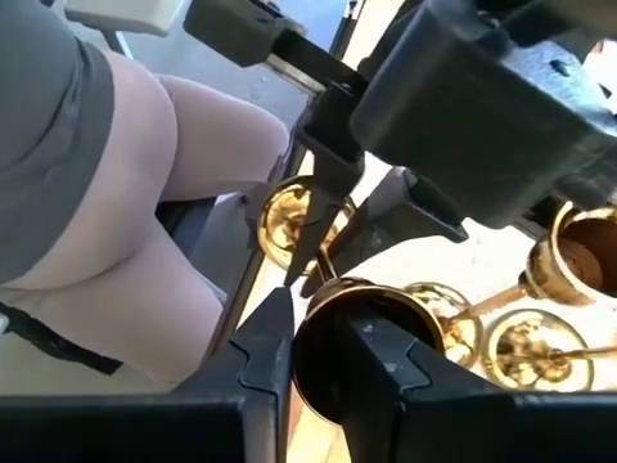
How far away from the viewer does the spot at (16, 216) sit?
It's 53.7 centimetres away.

